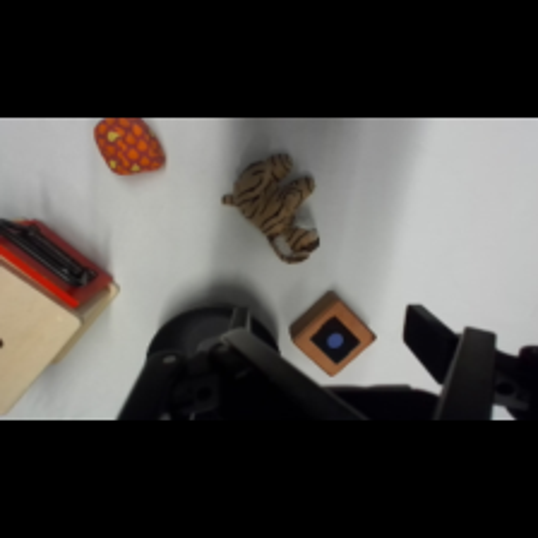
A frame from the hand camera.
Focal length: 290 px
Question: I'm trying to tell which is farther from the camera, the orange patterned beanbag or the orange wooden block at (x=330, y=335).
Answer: The orange wooden block

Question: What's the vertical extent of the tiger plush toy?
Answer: 7.5 centimetres

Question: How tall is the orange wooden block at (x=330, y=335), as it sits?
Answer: 3.7 centimetres

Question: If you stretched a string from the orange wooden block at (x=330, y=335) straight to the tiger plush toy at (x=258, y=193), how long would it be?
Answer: 21.9 centimetres

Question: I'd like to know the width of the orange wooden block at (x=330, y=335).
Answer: 8.8 centimetres

